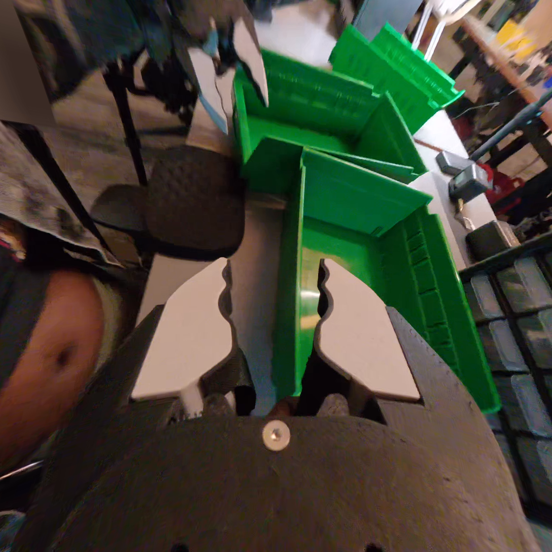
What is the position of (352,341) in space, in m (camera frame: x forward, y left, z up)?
(0.077, -0.026, -0.022)

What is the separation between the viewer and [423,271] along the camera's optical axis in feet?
1.061

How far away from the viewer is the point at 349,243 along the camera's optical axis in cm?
39.3

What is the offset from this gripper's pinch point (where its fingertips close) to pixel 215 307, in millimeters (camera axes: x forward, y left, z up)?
(-54, 23, -21)

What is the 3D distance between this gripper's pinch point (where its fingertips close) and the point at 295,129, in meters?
0.443

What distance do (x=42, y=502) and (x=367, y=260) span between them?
40.5 cm

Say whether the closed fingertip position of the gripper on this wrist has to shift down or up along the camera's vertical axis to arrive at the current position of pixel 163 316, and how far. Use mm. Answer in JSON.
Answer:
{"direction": "down", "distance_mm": 23}

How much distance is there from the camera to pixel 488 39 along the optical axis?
1.865 metres

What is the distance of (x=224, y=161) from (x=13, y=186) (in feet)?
0.770

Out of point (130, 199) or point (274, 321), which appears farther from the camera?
point (130, 199)

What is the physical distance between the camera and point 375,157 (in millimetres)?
471

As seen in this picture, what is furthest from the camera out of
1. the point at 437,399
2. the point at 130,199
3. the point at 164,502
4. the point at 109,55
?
the point at 130,199

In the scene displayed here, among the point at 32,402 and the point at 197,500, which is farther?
the point at 32,402

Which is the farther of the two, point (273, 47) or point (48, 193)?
point (273, 47)

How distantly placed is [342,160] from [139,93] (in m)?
0.944

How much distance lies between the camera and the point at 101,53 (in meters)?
0.285

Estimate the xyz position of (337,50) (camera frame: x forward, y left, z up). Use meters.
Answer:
(0.554, -0.147, 0.540)

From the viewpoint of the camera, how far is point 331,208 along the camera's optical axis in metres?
0.369

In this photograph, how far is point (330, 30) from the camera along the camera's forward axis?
2.498ft

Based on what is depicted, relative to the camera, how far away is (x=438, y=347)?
0.281 m

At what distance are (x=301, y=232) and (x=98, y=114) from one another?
155.0 cm

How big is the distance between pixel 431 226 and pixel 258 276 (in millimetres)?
256

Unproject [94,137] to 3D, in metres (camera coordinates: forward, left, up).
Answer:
(1.125, 0.882, 0.672)

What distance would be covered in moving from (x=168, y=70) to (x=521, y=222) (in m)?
2.572

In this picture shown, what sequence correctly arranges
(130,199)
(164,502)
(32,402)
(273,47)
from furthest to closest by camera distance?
1. (273,47)
2. (130,199)
3. (32,402)
4. (164,502)

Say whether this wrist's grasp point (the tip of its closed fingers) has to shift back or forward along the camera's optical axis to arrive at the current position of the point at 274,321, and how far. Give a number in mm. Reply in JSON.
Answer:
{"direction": "forward", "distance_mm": 149}

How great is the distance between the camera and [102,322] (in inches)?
10.27
